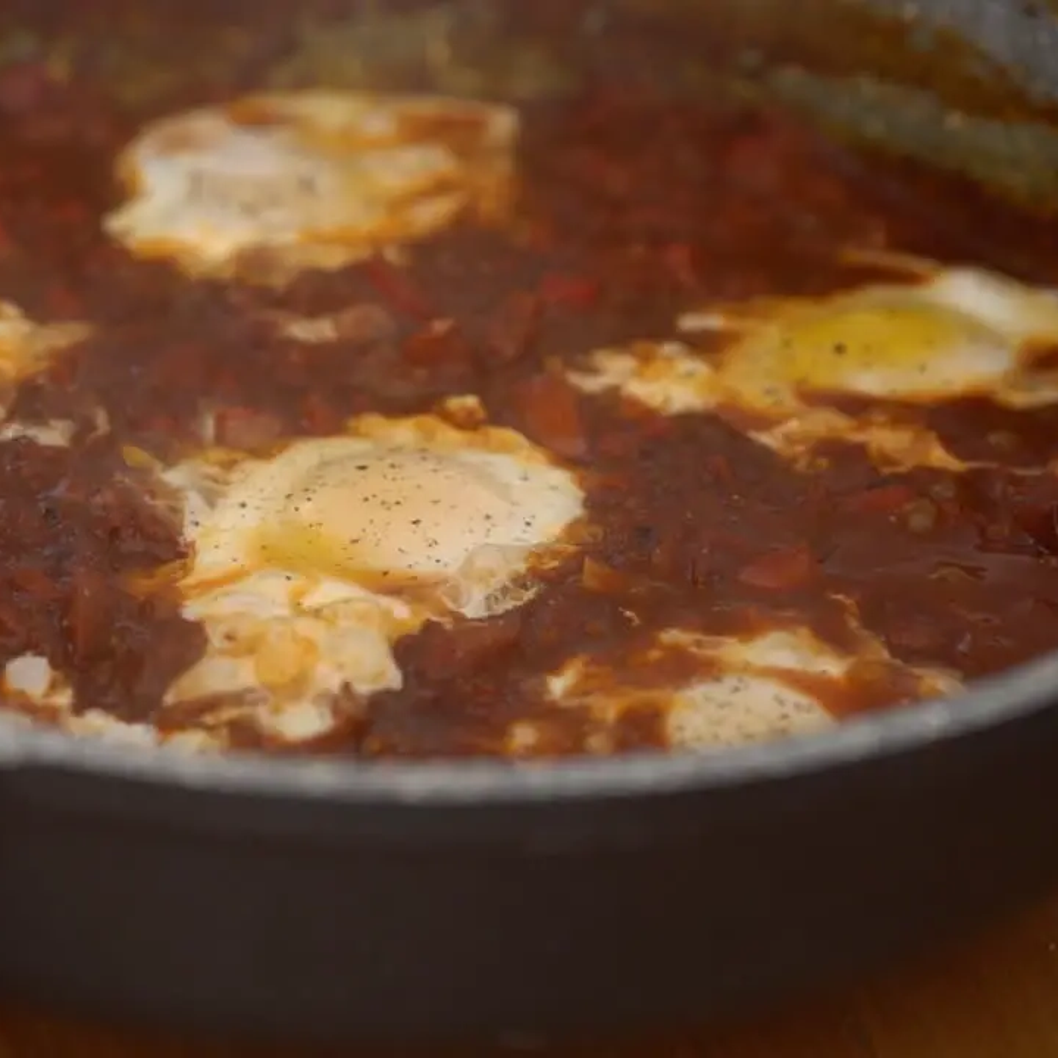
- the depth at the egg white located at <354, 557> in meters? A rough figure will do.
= 0.60
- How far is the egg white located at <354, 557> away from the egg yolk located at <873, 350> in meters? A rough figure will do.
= 0.14
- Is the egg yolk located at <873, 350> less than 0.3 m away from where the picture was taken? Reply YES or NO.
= NO
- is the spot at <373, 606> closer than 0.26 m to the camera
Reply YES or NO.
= NO
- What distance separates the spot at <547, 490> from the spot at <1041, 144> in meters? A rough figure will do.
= 0.15
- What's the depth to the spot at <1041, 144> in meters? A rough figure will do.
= 0.69
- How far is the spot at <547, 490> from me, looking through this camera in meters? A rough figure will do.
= 0.62
